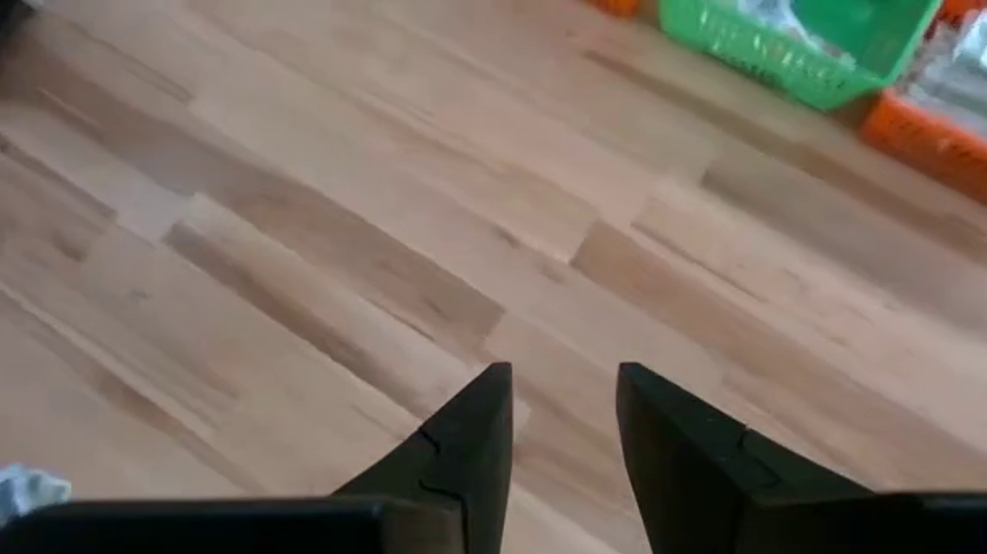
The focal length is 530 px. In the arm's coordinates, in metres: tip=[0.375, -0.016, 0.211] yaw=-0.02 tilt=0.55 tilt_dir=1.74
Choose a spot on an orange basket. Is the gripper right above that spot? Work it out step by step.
Orange basket: pixel (918, 136)
Spot straight below the gripper: (581, 385)
Error right in the image ≈ 0.200 m
Error up in the image ≈ 0.142 m
Image right, in the arm's axes = (cos(yaw), sin(yaw)) = (cos(-0.02), sin(-0.02)) = (1.000, -0.020)
Image up, in the arm's axes = (-sin(yaw), cos(yaw)) = (0.020, 1.000)
Move = error right × image right + error up × image up = 0.200 × (1.000, -0.020) + 0.142 × (0.020, 1.000) = (0.203, 0.138) m
Target = tip + move = (0.375, -0.016) + (0.203, 0.138) = (0.578, 0.122) m
Distance to move = √(0.203² + 0.138²) = 0.245 m
Lined up (within 0.02 m)? 0.245 ≥ 0.02, so no
